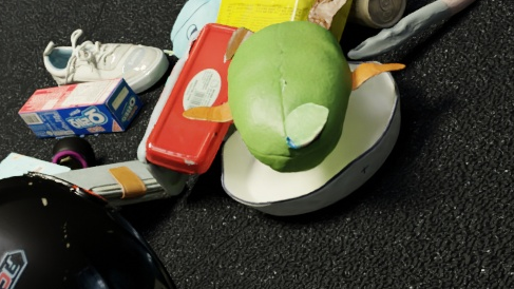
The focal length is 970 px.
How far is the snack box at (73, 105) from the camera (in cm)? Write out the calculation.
Edge pixels: (19, 115), (142, 102)
Actual span ≈ 17.9 cm
Span in pixels = sqrt((142 - 19)^2 + (115 - 102)^2) = 124 px
Distance = focal length * actual span / span in pixels = 970 * 17.9 / 124 = 140.0 cm
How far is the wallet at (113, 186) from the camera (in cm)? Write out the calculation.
Edge pixels: (56, 175), (185, 185)
Actual span ≈ 15.2 cm
Span in pixels = sqrt((185 - 56)^2 + (185 - 175)^2) = 129 px
Distance = focal length * actual span / span in pixels = 970 * 15.2 / 129 = 114.3 cm
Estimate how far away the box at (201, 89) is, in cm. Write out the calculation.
Edge pixels: (233, 27), (170, 170)
Actual span ≈ 18.0 cm
Span in pixels = sqrt((233 - 170)^2 + (170 - 27)^2) = 156 px
Distance = focal length * actual span / span in pixels = 970 * 18.0 / 156 = 111.9 cm
